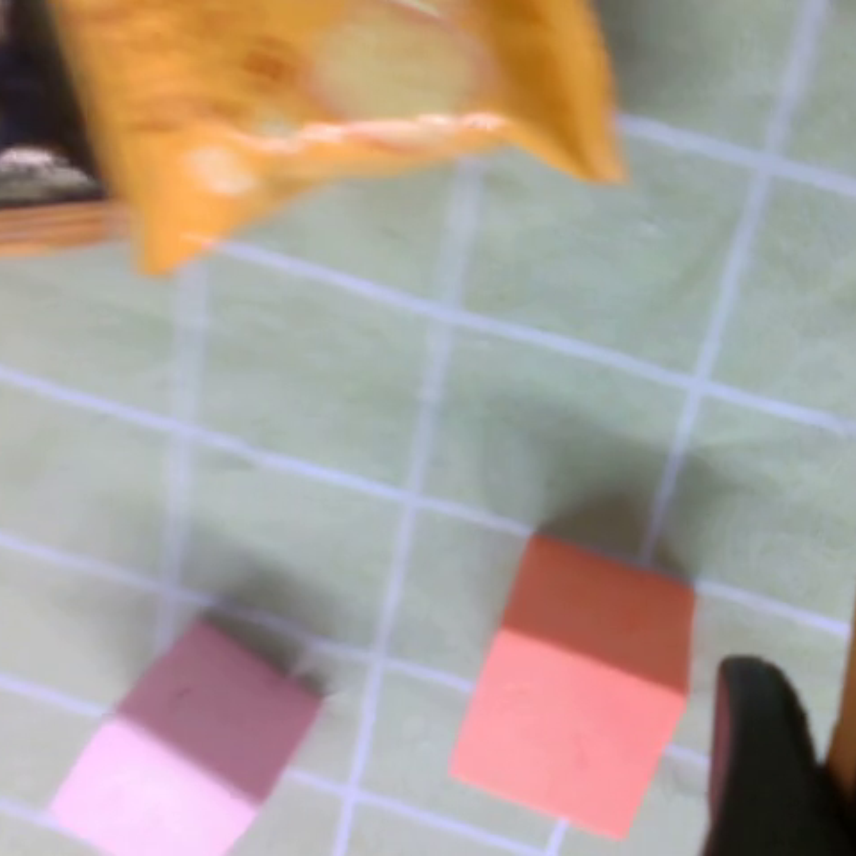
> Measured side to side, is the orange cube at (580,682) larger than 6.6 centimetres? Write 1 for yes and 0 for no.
0
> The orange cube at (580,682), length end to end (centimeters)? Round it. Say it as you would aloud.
Five centimetres.
